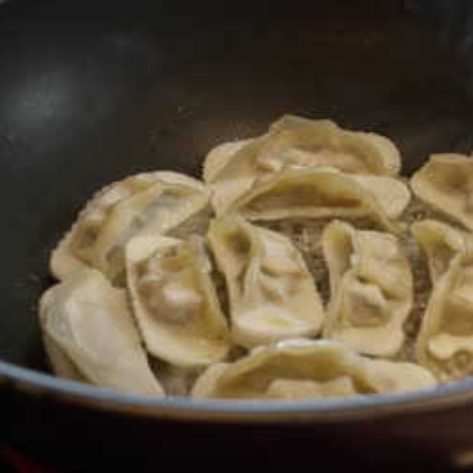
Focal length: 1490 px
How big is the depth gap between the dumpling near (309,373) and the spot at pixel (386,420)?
0.126 meters
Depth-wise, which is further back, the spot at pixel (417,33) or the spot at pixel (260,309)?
The spot at pixel (417,33)
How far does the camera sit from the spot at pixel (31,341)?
0.643 meters
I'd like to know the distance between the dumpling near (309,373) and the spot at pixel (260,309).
0.084 meters
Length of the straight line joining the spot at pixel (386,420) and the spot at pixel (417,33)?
0.339 meters
